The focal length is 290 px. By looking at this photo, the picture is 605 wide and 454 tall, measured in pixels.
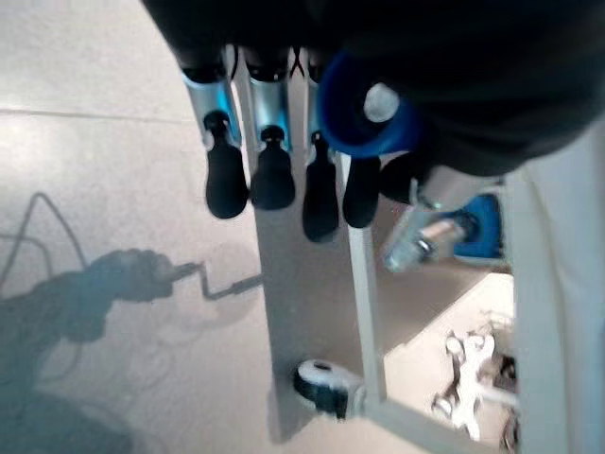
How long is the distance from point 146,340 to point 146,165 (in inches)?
10.60

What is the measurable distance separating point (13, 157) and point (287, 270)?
0.440 meters

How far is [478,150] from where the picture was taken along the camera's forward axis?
70 mm

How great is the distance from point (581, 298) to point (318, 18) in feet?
0.857

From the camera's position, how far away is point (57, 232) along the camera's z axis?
389 mm

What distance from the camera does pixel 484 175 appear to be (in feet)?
0.256

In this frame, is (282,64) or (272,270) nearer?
(282,64)

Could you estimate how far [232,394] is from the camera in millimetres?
541

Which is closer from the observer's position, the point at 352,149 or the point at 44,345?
the point at 352,149

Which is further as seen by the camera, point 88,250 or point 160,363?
point 160,363

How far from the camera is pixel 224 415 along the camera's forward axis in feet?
1.742

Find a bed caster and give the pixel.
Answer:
(325,385)

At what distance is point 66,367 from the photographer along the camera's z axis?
1.285 feet

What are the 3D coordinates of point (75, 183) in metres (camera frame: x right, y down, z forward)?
(-0.315, -0.074, 0.402)

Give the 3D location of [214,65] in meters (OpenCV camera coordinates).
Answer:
(-0.031, -0.057, 0.099)

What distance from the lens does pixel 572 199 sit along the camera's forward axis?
20.8 cm

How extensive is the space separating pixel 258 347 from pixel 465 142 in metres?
0.572

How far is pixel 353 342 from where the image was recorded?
0.752m
